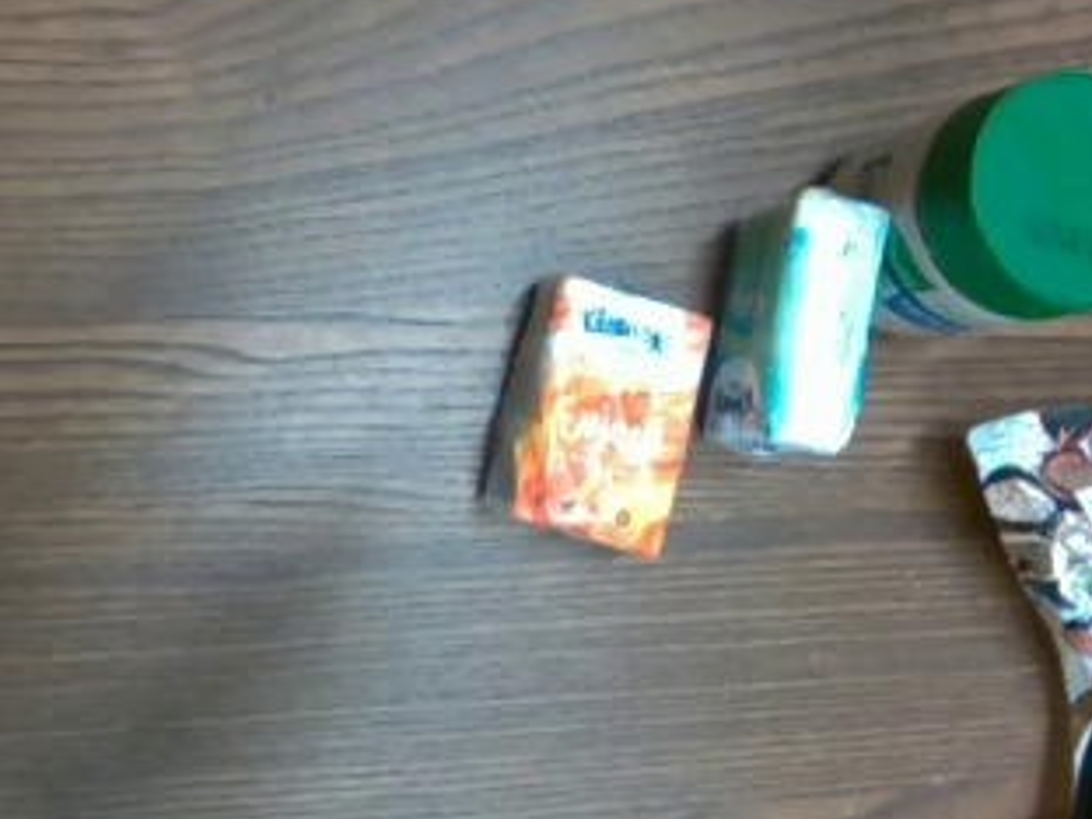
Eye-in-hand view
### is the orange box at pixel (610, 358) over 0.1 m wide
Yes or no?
No.

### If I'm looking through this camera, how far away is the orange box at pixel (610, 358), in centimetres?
Somewhere near 33.7 cm.

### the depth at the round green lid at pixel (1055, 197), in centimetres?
Its depth is about 30.1 cm.

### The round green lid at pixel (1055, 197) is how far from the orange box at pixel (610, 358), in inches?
approx 4.9 in

